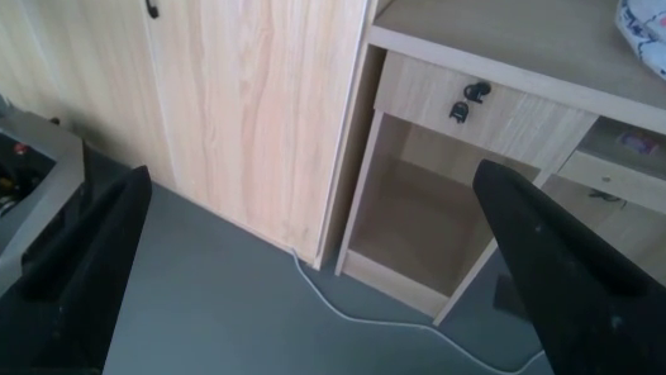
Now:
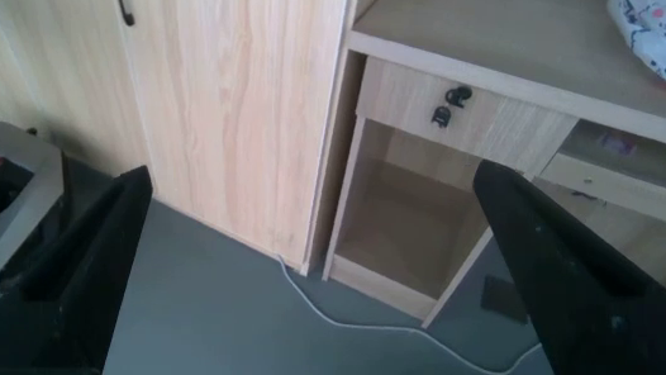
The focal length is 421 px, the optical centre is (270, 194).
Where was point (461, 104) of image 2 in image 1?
[479, 100]
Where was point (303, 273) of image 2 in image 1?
[316, 267]
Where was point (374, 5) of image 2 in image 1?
[395, 1]
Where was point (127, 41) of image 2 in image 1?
[150, 33]
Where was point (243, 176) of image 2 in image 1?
[260, 169]
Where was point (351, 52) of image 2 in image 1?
[371, 47]
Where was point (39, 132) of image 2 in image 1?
[62, 121]
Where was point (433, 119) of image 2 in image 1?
[451, 115]
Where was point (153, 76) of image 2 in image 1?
[175, 68]
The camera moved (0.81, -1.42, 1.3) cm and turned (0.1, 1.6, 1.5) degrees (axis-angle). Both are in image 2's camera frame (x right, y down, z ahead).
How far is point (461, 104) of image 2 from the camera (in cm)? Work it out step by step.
In image 1: (479, 100)
Lens distortion: small
With the camera's turn undone = (479, 100) rotated by (-0.1, -1.6, -1.5) degrees = (462, 97)
Parallax in y = 97 - 104 = -7 px, too small to triangulate
Depth: about 59.1 cm
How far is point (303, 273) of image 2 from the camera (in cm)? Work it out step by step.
In image 1: (316, 267)
Lens distortion: small
With the camera's turn undone = (316, 267) rotated by (-0.1, -1.6, -1.5) degrees = (306, 266)
Parallax in y = 266 - 273 = -7 px, too small to triangulate
Depth: about 106.6 cm
